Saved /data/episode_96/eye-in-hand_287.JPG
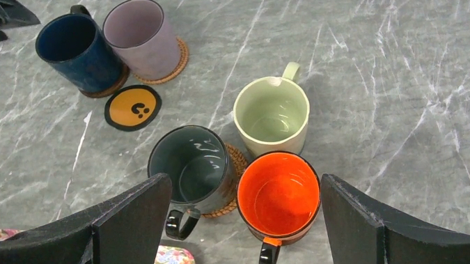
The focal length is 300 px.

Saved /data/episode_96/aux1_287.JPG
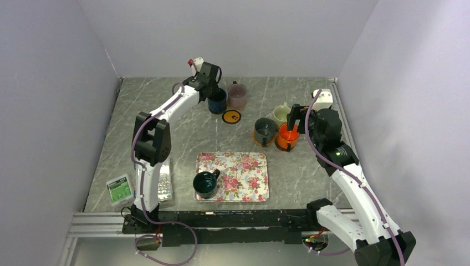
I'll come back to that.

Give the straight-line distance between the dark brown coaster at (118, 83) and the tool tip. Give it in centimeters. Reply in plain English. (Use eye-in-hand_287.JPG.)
The distance from the fingertips to the dark brown coaster at (118, 83) is 41.7 cm.

